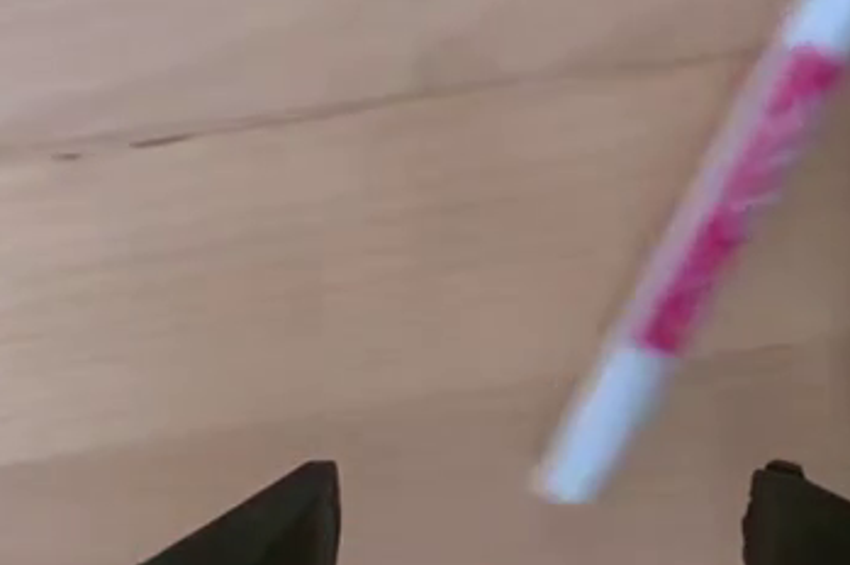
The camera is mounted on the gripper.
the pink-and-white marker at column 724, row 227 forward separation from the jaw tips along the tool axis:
0.017 meters
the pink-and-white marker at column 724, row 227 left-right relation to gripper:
Right
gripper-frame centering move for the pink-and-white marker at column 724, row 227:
0.025 meters to the right and 0.033 meters up
